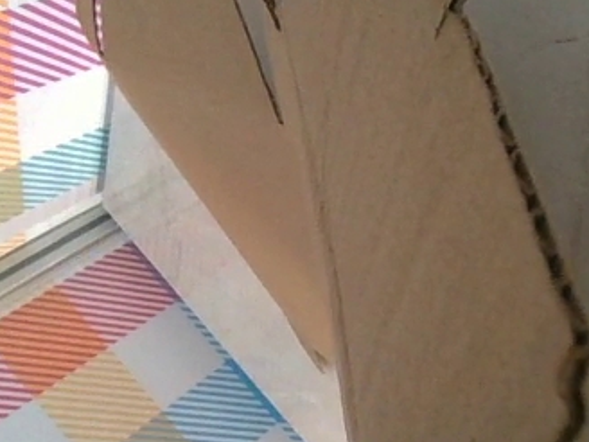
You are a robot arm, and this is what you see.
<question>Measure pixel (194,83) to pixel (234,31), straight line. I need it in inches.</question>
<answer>2.0</answer>
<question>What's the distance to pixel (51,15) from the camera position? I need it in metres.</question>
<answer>0.503</answer>
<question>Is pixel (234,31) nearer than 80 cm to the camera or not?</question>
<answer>yep</answer>
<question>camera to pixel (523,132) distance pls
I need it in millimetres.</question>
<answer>319</answer>
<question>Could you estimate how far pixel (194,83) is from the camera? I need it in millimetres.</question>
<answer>359</answer>
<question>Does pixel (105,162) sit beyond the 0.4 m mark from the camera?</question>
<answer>yep</answer>
